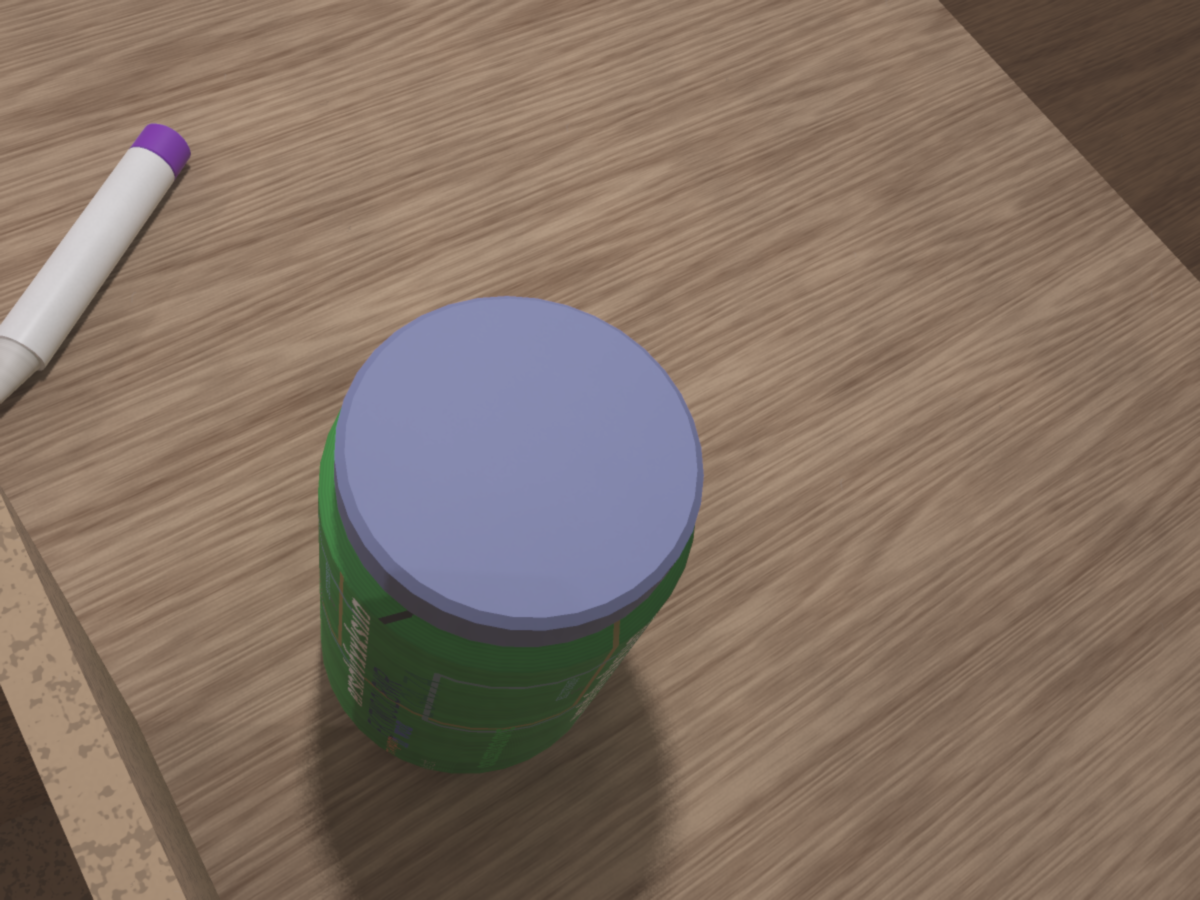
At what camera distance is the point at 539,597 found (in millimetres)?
234

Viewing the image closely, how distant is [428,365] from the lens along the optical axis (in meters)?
0.253

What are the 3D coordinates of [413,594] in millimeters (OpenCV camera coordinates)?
(-37, 28, 232)

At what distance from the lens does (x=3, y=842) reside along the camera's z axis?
12.13 inches

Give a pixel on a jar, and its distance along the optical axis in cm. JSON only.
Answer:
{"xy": [498, 527], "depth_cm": 23.9}

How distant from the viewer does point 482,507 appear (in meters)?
0.240

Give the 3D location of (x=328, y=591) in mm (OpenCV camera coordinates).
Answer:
(-63, 33, 276)

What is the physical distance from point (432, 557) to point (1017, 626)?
245mm

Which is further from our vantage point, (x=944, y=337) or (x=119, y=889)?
(x=944, y=337)

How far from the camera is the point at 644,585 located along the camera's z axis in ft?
0.791

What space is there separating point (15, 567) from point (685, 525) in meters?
0.127

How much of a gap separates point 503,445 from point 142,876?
0.371ft

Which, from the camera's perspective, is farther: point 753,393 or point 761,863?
point 753,393

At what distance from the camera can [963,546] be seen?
0.411m

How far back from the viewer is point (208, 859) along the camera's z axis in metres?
0.319

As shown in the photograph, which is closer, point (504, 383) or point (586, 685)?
point (504, 383)

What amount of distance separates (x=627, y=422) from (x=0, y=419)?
217mm

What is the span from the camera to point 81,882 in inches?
12.11
